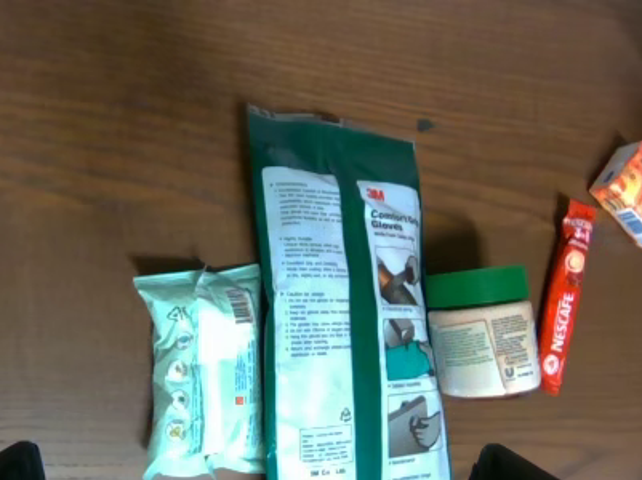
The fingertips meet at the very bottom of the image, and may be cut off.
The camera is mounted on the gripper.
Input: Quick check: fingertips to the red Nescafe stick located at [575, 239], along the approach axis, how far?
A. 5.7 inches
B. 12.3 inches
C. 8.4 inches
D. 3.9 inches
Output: B. 12.3 inches
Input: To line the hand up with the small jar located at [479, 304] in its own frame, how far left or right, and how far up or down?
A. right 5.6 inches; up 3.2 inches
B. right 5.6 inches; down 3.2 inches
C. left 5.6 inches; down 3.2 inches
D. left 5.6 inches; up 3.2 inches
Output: B. right 5.6 inches; down 3.2 inches
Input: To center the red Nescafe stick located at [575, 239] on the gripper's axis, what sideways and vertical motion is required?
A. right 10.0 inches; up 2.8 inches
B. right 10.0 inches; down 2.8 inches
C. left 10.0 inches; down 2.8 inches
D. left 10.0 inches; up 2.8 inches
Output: B. right 10.0 inches; down 2.8 inches
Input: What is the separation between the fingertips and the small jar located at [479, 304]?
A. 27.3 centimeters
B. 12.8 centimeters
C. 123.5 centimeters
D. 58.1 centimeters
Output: A. 27.3 centimeters
